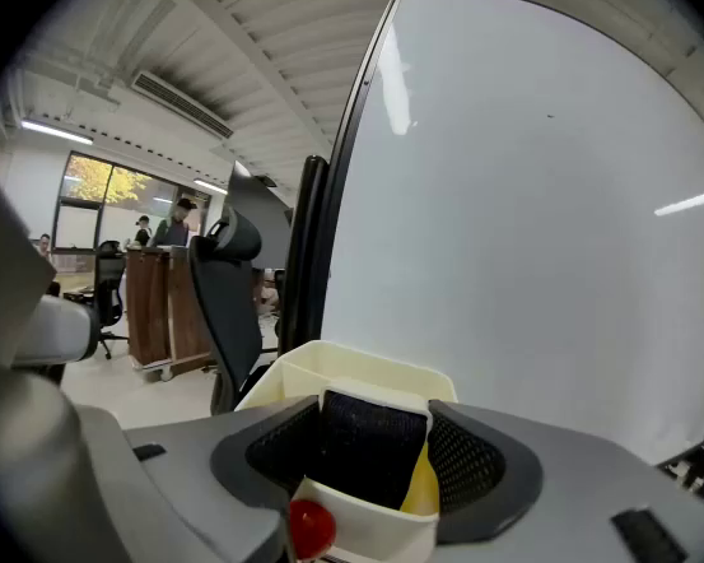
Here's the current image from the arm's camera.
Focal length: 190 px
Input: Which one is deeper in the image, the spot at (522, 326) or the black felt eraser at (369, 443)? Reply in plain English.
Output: Between the black felt eraser at (369, 443) and the spot at (522, 326), the more distant from the lens is the spot at (522, 326).
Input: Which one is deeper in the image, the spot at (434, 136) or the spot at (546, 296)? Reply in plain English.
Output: Between the spot at (546, 296) and the spot at (434, 136), the more distant from the lens is the spot at (434, 136).
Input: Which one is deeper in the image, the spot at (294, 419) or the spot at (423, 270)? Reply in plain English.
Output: Between the spot at (423, 270) and the spot at (294, 419), the more distant from the lens is the spot at (423, 270).
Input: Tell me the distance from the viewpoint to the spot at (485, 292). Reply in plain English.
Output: The z-distance from the camera to the spot at (485, 292) is 12.6 cm.
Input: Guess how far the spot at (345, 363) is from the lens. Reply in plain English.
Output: Relative to the camera, the spot at (345, 363) sits at a depth of 14.4 cm.
